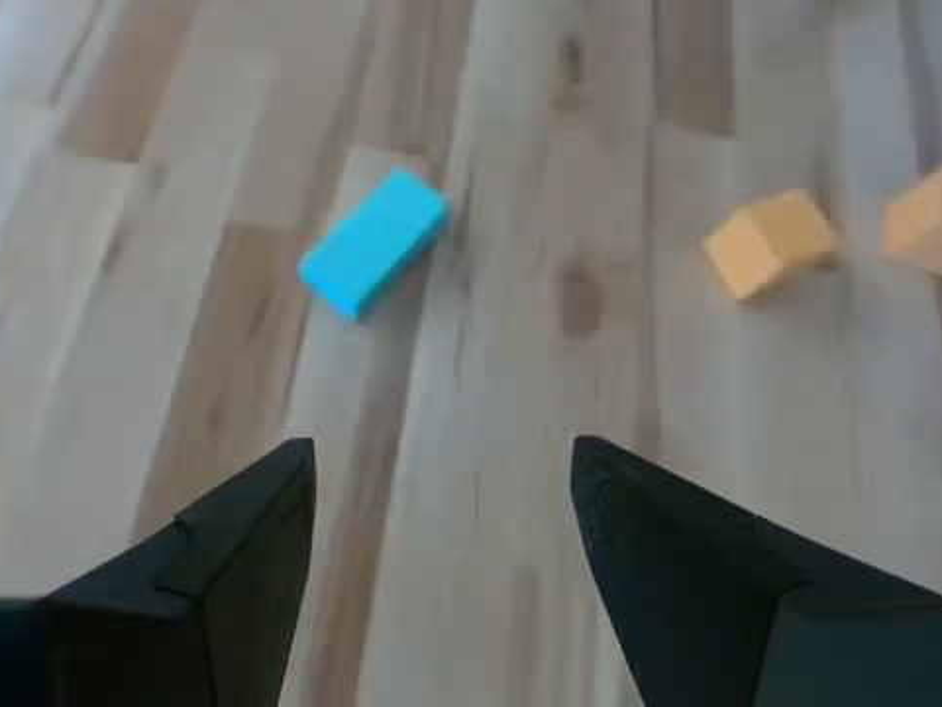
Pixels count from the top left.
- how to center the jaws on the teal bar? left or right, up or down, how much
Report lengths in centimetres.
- Left 1.9 centimetres and up 1.4 centimetres.
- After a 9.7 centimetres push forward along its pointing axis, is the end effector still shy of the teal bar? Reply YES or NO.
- YES.
